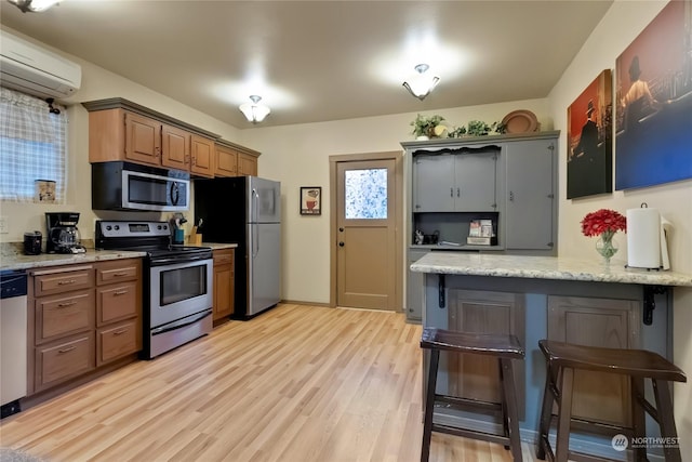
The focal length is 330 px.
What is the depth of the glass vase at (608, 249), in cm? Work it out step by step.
Opposite edges: (606, 231), (606, 264)
Physical span ≈ 16.8 cm
Span in pixels = 264 − 231 = 33 px
Depth = focal length × physical span / span in pixels = 330 × 16.8 / 33 = 168.0 cm
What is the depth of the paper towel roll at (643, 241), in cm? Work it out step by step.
Opposite edges: (644, 207), (644, 268)
Physical span ≈ 28.5 cm
Span in pixels = 268 − 207 = 61 px
Depth = focal length × physical span / span in pixels = 330 × 28.5 / 61 = 154.2 cm
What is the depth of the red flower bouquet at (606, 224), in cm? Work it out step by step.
Opposite edges: (580, 226), (626, 218)
Physical span ≈ 23.7 cm
Span in pixels = √((626 − 580)² + (226 − 218)²) = 47 px
Depth = focal length × physical span / span in pixels = 330 × 23.7 / 47 = 166.4 cm
